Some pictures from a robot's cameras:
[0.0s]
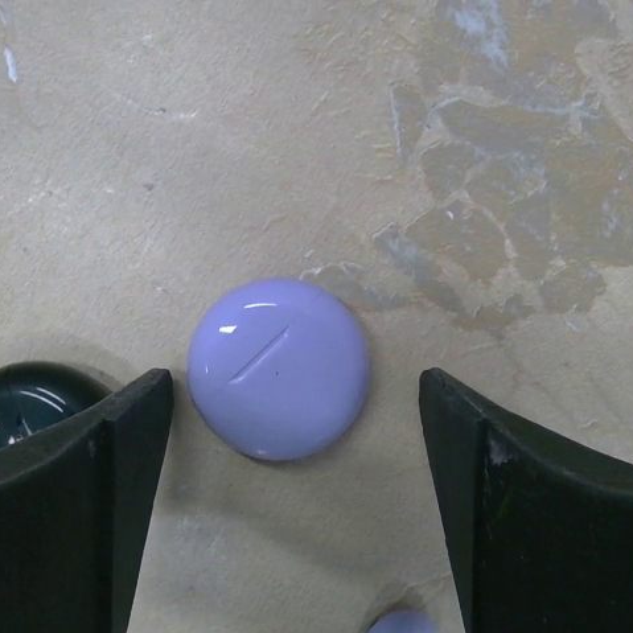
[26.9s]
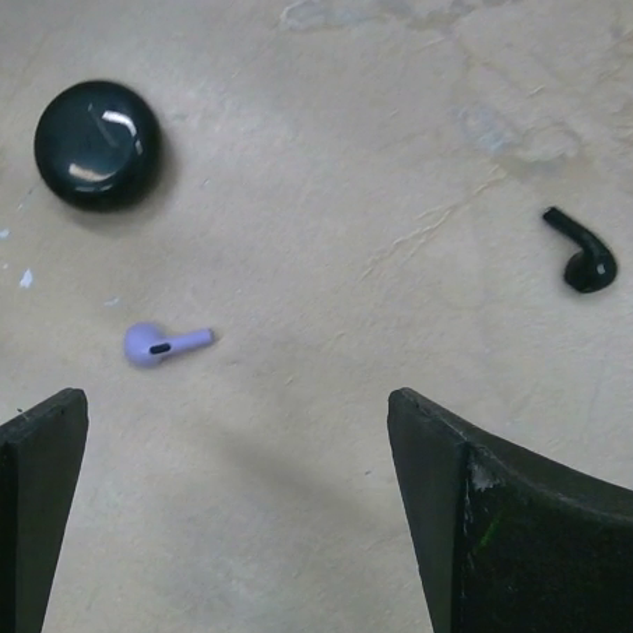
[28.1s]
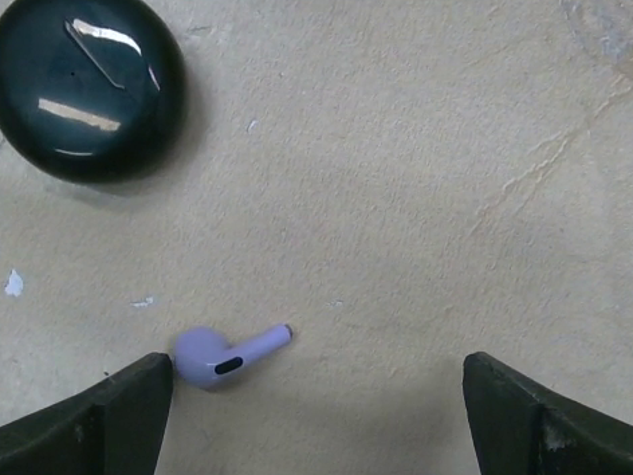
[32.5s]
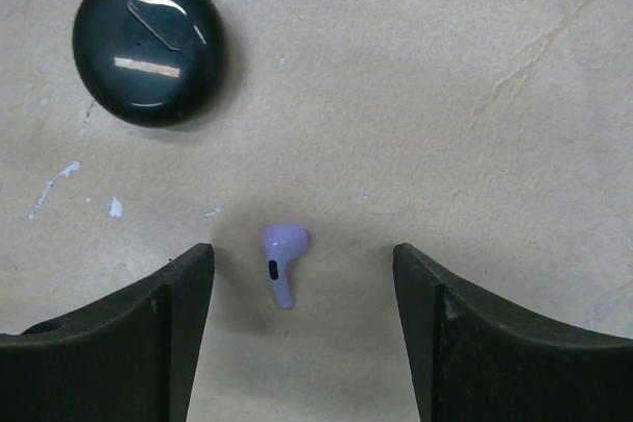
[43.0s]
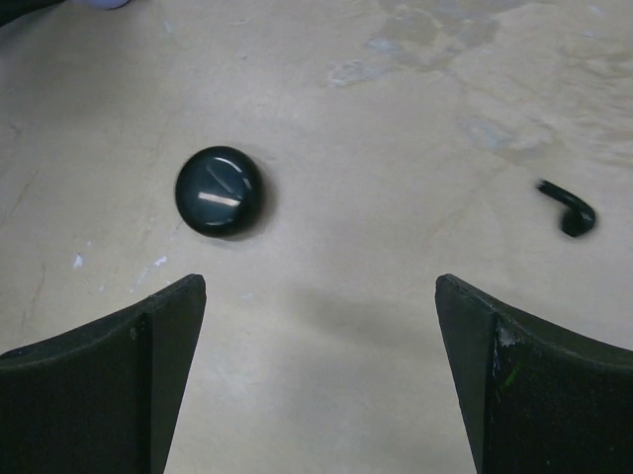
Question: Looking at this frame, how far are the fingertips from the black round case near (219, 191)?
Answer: The gap between the jaw tips and the black round case near (219, 191) is about 3.3 inches.

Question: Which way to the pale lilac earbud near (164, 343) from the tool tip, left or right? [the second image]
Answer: With the gripper as reference, the pale lilac earbud near (164, 343) sits to the left.

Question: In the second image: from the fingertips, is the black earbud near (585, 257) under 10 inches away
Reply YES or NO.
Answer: YES

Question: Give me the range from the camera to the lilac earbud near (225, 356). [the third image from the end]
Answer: The range from the camera to the lilac earbud near (225, 356) is 5.6 inches.

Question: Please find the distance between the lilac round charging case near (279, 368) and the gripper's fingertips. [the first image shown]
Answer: The gap from the gripper tips to the lilac round charging case near (279, 368) is around 0.5 inches.

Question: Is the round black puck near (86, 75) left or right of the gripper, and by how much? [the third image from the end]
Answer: Measured sideways from the fingers, the position of the round black puck near (86, 75) is 2.2 inches to the left.

